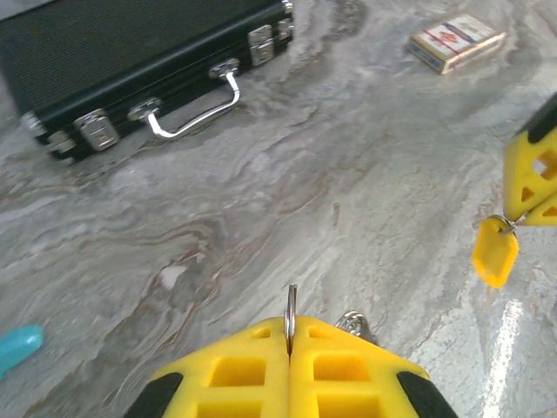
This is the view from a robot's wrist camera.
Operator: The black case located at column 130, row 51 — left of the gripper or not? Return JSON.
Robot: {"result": true}
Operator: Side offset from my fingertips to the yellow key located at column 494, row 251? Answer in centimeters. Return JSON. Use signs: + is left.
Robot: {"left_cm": -10.3}
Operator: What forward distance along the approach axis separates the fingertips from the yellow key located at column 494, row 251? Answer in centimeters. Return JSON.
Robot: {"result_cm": 7.5}
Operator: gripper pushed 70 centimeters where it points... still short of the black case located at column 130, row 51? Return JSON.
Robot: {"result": false}
